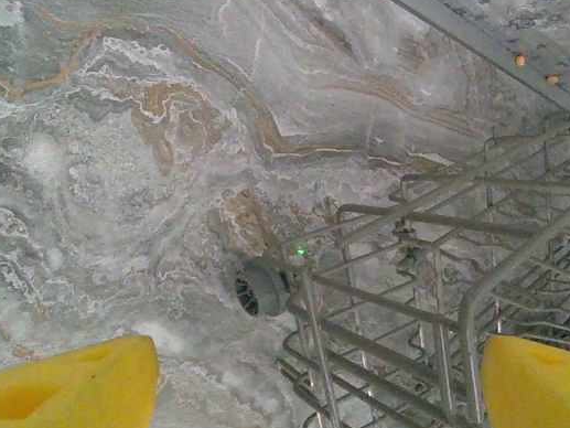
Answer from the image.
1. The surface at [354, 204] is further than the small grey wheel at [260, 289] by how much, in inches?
3.0 inches
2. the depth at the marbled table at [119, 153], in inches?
8.8 inches
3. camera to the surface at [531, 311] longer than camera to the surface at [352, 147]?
yes
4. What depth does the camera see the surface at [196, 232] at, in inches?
10.0 inches
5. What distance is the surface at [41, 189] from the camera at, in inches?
8.1 inches
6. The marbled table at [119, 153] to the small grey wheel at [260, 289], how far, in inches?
4.0 inches
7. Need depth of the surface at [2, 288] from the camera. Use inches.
8.0 inches
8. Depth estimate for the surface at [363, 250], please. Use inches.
13.0 inches
